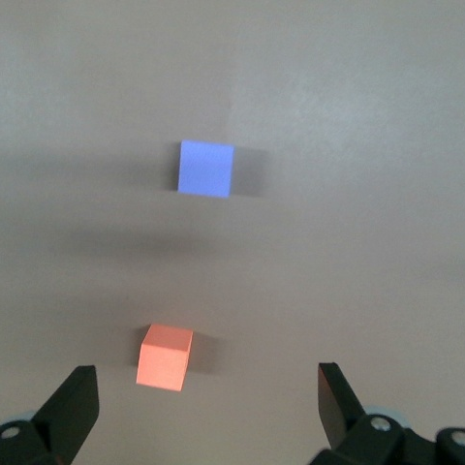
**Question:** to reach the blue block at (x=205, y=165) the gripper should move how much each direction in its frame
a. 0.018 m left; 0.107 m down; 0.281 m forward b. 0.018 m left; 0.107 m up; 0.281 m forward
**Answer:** b

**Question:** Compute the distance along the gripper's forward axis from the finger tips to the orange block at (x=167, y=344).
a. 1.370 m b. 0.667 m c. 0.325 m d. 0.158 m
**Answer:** c

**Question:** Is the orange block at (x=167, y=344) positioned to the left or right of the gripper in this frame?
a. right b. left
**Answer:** b

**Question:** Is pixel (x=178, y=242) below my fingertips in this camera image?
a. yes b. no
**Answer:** b

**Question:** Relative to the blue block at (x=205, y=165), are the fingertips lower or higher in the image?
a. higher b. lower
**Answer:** b

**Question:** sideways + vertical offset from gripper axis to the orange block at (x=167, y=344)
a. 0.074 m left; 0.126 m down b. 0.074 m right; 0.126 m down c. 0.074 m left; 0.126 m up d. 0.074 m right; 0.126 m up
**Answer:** a

